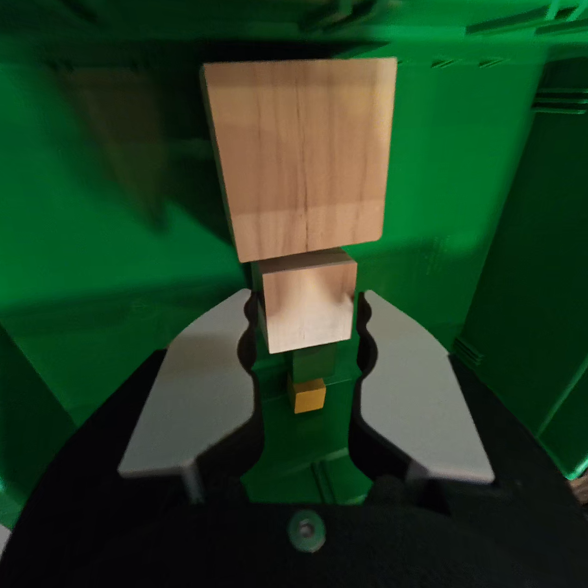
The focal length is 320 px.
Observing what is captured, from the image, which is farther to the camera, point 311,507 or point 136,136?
point 136,136

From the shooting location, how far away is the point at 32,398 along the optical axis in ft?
0.507

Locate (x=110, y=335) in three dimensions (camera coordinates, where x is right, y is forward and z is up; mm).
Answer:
(-90, 161, -22)

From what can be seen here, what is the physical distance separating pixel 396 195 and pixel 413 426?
4.91 inches

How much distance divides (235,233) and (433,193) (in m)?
0.119

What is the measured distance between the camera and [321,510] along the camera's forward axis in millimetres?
51

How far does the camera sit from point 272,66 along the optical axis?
0.265ft

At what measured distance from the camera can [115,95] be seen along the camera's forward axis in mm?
115

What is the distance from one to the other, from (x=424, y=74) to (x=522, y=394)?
0.189 m

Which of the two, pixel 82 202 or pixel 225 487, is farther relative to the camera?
pixel 82 202

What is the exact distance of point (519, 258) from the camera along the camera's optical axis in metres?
0.179

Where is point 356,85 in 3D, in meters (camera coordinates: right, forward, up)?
(0.017, 0.087, 0.055)

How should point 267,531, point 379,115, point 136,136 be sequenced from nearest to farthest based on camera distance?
point 267,531 < point 379,115 < point 136,136

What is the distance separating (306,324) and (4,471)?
0.453 feet

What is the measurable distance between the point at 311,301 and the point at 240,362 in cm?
4.5

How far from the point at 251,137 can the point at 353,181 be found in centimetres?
3.3

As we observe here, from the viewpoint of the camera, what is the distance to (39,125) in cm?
11.5

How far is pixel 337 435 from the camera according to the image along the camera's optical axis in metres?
0.192

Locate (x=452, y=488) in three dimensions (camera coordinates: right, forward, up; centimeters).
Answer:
(3.0, 5.7, -3.7)

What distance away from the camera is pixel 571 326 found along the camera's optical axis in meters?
0.157

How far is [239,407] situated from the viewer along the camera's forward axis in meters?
0.075

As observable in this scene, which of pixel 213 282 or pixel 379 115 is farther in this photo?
pixel 213 282

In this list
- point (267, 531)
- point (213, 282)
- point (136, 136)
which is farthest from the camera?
point (213, 282)
